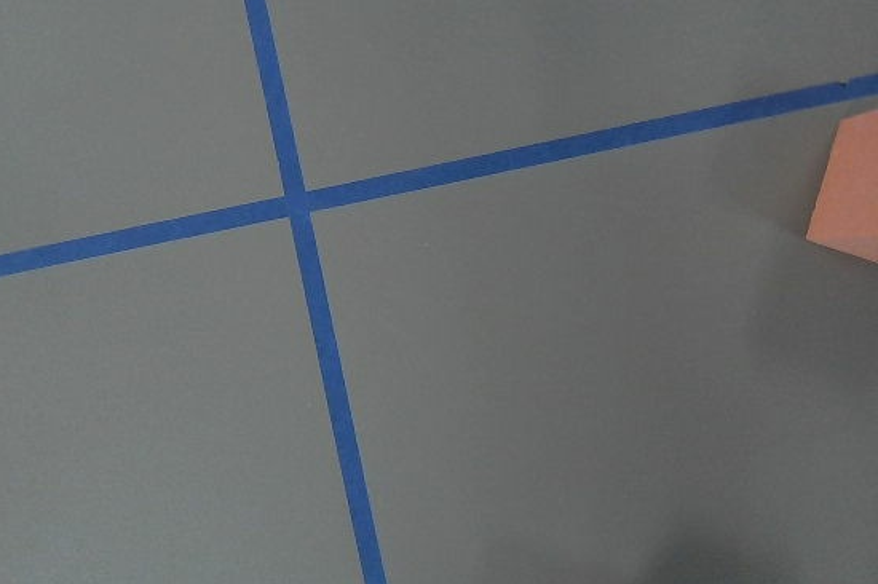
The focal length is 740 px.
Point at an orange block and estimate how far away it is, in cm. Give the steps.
Pixel: (850, 185)
Edge pixels: (841, 122), (841, 251)
Span in the image = 251 - 122 = 129 px
Real span ≈ 6.3 cm
Depth = focal length × real span / span in the image = 740 × 6.3 / 129 = 36.1 cm
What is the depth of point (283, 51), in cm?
35.2
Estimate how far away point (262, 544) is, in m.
0.35
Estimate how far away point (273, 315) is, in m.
0.35
